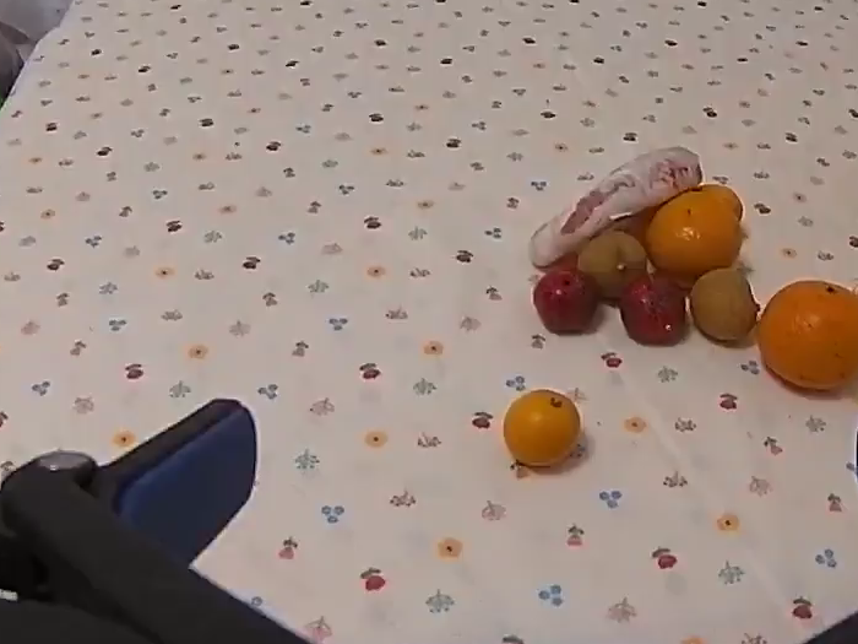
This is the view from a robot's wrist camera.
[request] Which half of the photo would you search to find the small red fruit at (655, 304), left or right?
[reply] right
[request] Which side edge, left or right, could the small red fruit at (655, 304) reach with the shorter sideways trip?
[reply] right
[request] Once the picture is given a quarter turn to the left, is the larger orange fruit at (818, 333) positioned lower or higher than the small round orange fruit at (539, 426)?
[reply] higher
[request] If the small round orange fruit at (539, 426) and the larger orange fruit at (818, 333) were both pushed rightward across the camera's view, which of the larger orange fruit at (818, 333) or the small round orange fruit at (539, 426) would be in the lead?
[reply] the larger orange fruit
